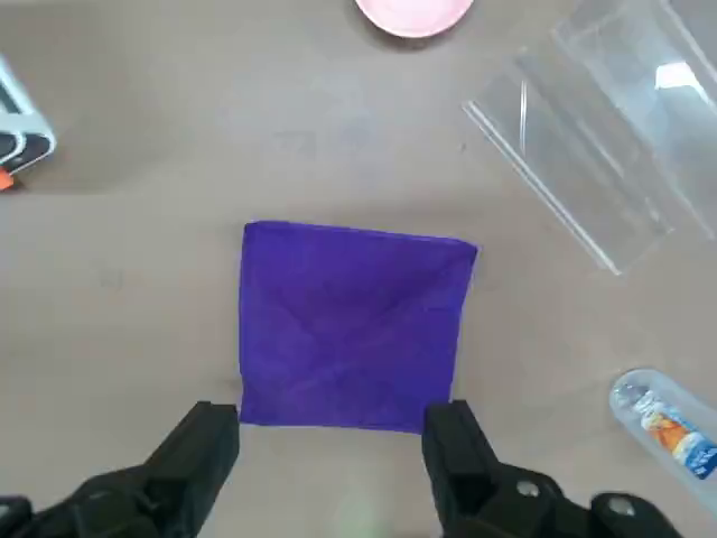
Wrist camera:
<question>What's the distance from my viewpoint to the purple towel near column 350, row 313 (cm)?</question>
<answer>About 56.7 cm.</answer>
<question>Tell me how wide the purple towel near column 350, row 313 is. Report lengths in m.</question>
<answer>About 0.288 m.</answer>
